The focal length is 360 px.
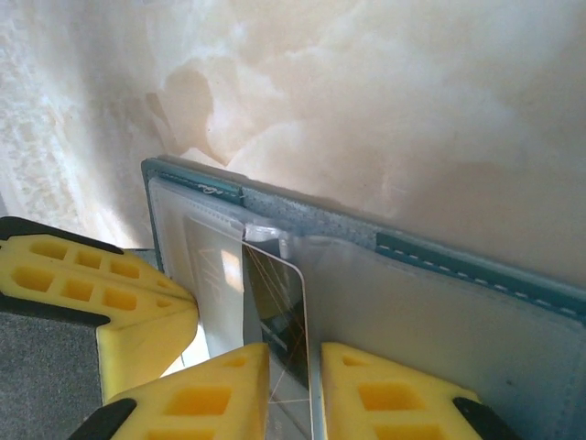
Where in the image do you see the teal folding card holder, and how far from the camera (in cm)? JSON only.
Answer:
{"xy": [458, 266], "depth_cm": 6.2}

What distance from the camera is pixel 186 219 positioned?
4.61 inches

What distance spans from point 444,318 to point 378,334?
17mm

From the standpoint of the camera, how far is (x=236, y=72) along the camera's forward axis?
0.09m

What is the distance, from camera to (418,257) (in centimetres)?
6.7

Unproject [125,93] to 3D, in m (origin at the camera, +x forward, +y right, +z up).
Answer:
(0.134, -0.063, 0.049)

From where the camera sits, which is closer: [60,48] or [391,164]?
[391,164]

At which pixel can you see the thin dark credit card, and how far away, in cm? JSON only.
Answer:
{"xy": [276, 303], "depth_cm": 9.4}

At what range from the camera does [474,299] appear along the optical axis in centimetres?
6.1

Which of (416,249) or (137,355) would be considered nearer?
(416,249)

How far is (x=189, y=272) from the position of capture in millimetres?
125

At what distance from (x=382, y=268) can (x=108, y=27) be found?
0.416ft

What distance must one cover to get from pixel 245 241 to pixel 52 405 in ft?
0.23

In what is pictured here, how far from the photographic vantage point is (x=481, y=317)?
0.06 m

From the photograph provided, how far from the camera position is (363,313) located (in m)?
0.08

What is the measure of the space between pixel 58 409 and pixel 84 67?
13.3 cm

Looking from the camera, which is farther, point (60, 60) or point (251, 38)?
point (60, 60)

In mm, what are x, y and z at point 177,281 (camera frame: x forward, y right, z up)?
(136, -44, -22)

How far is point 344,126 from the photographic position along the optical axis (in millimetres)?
72
